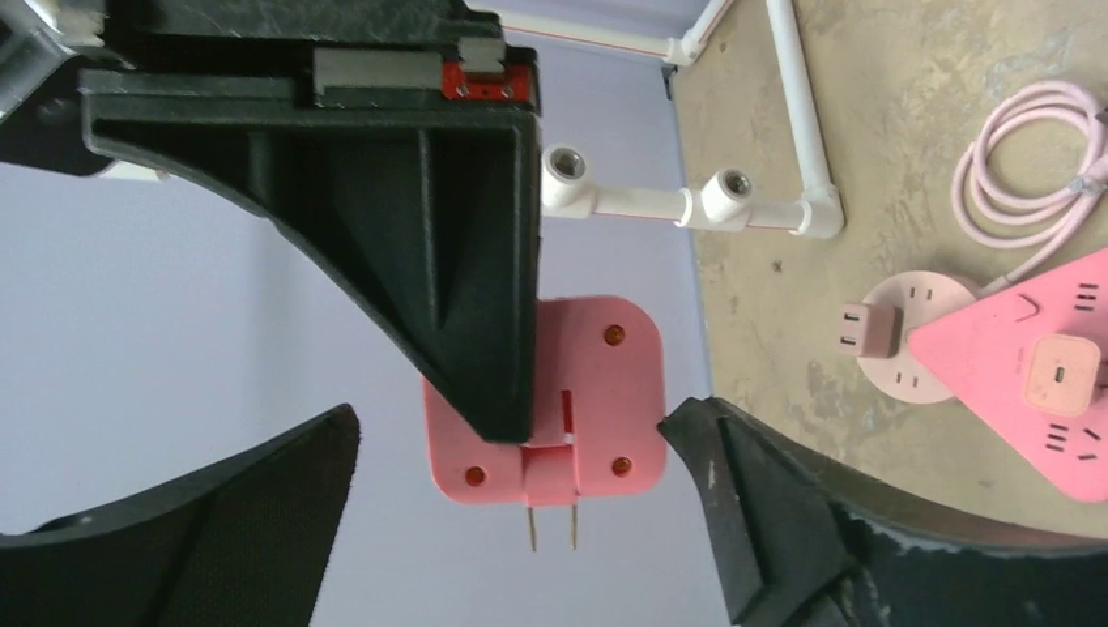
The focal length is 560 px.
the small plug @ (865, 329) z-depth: 41 cm.
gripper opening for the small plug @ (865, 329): 4 cm.
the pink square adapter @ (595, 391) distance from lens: 15 cm.
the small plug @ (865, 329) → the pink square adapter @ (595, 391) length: 34 cm.
